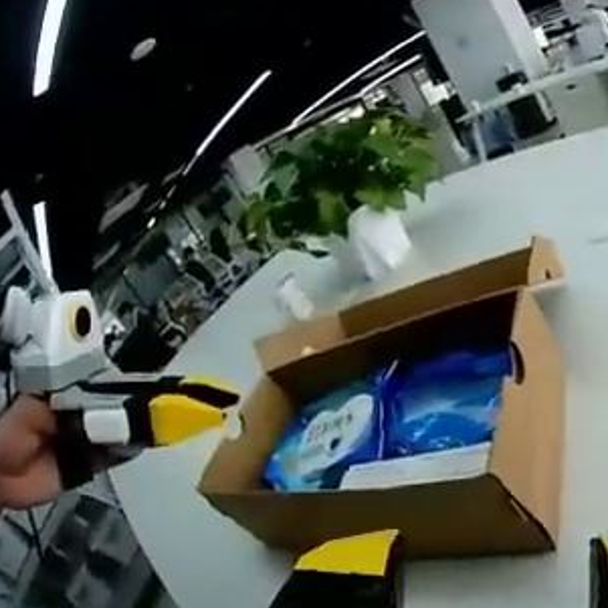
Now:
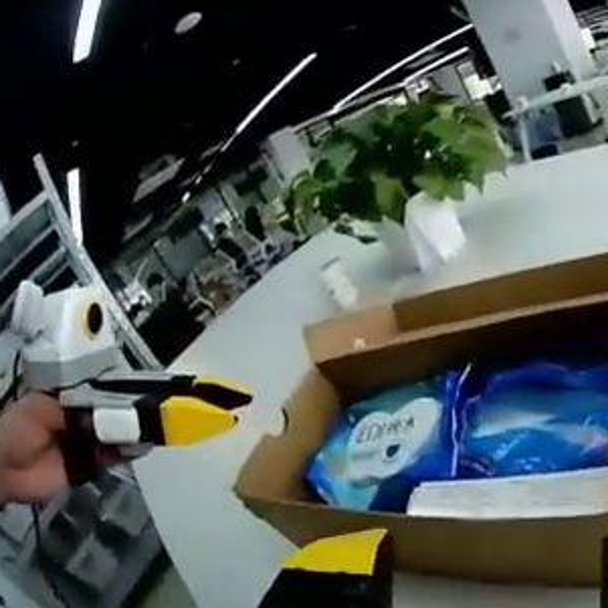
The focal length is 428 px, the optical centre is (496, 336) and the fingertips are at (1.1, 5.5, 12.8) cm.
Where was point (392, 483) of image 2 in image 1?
[333, 471]
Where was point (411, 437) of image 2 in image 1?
[350, 430]
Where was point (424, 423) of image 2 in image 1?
[361, 416]
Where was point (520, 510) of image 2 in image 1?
[426, 480]
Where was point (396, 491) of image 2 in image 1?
[335, 477]
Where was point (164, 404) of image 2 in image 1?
[153, 402]
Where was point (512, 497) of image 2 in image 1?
[421, 470]
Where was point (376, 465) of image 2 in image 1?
[322, 458]
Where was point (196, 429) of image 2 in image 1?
[185, 426]
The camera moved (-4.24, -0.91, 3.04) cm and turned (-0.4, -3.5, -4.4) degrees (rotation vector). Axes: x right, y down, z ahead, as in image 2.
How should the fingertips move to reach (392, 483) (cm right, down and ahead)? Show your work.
Match in image 1: (333, 471)
Lens distortion: too large to triangulate
Estimated depth ≈ 28.5 cm
Right of the camera ≈ -7.3 cm
Down from the camera ≈ 10.4 cm
Offset = (right, down, depth) - fingertips = (-7.3, 10.4, 28.5) - (1.1, 5.5, 12.8) = (-8.4, 4.9, 15.7) cm
Would the fingertips close on that exact spot? no
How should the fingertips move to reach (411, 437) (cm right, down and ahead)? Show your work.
Match in image 1: (350, 430)
Lens distortion: too large to triangulate
Estimated depth ≈ 31.2 cm
Right of the camera ≈ -6.4 cm
Down from the camera ≈ 7.6 cm
Offset = (right, down, depth) - fingertips = (-6.4, 7.6, 31.2) - (1.1, 5.5, 12.8) = (-7.5, 2.1, 18.4) cm
Would the fingertips close on that exact spot? no
